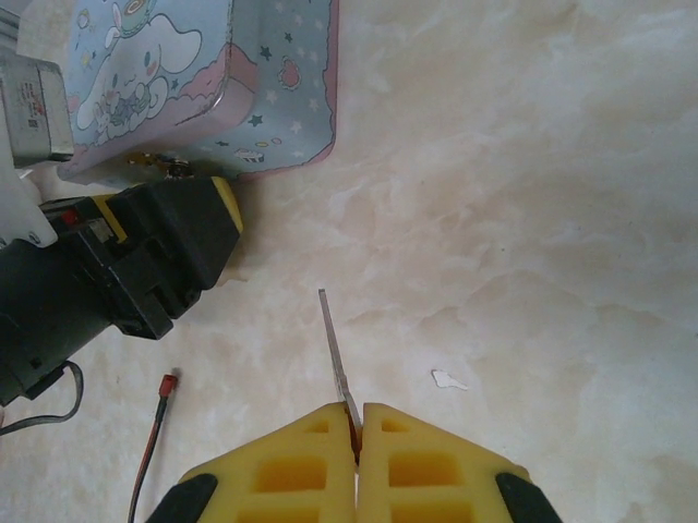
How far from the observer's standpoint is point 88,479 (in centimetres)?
35.3

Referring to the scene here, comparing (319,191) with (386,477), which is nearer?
(386,477)

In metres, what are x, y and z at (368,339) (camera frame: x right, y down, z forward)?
(0.009, 0.035, 0.206)

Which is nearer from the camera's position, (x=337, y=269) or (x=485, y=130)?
(x=485, y=130)

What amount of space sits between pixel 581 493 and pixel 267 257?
0.614 ft

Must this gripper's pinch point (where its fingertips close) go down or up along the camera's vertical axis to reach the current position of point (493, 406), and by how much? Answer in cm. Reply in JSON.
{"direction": "down", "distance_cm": 2.0}

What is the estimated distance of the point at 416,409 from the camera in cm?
18.7

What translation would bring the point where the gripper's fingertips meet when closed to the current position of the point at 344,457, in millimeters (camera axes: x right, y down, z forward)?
(-1, -5, -25)

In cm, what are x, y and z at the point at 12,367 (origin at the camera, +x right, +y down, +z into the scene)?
(-13.1, 4.0, 16.6)

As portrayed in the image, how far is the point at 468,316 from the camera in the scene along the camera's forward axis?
17.8 cm

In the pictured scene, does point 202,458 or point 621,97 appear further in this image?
point 202,458

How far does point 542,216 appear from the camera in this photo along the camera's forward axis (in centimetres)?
16.5

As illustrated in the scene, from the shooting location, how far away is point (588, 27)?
0.533 feet

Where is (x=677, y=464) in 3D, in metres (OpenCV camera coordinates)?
(0.102, 0.062, 0.132)

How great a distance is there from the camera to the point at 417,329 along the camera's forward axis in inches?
7.52

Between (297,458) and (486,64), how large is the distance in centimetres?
17.9

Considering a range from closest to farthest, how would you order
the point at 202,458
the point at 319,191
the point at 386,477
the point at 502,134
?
1. the point at 386,477
2. the point at 502,134
3. the point at 319,191
4. the point at 202,458

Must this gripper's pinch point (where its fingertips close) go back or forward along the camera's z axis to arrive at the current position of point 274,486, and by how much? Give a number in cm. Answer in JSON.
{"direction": "back", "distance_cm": 2.2}

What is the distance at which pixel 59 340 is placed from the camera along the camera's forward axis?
0.594 feet

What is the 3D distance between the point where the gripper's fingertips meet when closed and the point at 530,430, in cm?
9.7

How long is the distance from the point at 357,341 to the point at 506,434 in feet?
0.26

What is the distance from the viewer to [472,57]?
0.624ft

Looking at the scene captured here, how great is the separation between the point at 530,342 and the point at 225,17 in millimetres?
180

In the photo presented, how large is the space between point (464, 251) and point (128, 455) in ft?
0.97

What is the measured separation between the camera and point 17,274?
0.565 ft

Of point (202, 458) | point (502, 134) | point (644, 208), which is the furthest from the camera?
point (202, 458)
